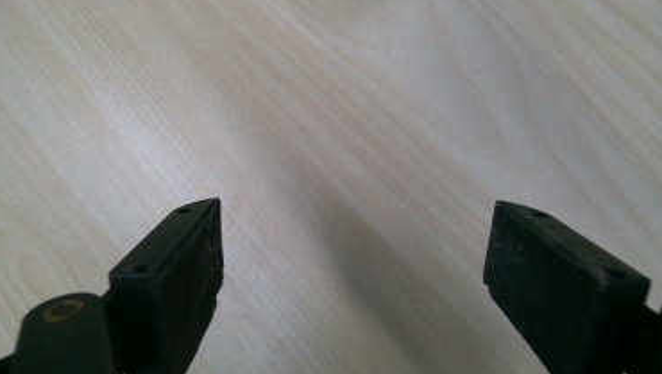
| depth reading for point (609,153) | 14 cm |
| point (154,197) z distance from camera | 15 cm |
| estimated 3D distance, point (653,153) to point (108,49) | 20 cm |
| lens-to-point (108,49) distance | 15 cm |
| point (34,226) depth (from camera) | 15 cm |
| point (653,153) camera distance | 13 cm |
